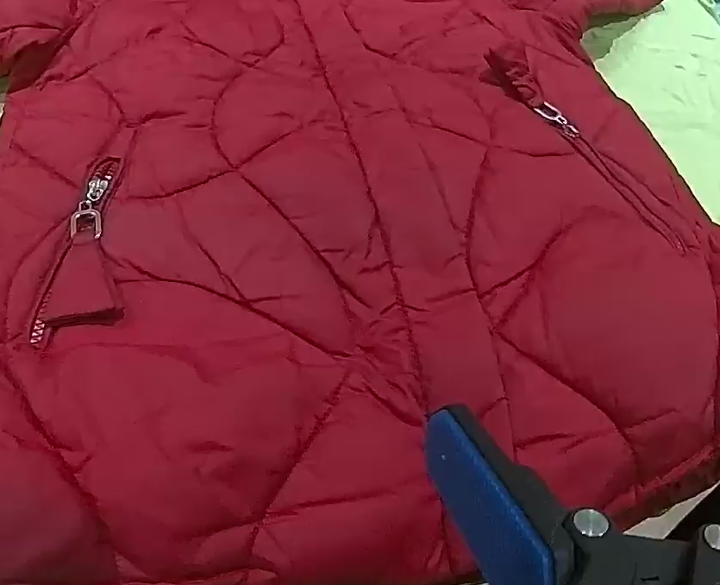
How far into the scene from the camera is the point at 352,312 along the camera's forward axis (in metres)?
0.27

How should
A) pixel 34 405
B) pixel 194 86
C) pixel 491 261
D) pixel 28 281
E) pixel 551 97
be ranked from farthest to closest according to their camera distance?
pixel 551 97, pixel 194 86, pixel 491 261, pixel 28 281, pixel 34 405

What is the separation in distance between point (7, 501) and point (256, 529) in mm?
103

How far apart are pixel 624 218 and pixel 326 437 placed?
0.23 m

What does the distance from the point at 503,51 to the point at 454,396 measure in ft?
0.86

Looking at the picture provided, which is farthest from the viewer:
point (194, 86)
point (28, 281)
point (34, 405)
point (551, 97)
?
point (551, 97)

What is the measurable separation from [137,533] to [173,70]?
294 mm

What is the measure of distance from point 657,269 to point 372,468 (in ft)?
0.69

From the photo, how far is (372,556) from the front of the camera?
21.3 cm

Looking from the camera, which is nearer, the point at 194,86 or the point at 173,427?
the point at 173,427

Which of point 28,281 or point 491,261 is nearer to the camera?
point 28,281

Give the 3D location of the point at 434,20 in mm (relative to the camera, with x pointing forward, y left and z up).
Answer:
(417, -76, 227)

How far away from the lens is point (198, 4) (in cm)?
38.3

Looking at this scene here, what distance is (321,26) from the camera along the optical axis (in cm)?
40.7

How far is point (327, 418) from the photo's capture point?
233 mm

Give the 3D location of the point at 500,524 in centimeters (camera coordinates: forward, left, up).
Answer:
(8.6, -2.7, -4.0)

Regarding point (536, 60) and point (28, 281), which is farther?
point (536, 60)

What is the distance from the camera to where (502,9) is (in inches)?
17.12

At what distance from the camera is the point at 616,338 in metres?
0.28

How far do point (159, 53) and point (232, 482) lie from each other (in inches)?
11.74

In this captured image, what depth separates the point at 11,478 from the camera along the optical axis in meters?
0.17

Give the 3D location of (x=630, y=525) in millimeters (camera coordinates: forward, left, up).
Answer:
(254, -162, -129)

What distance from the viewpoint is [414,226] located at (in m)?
0.29
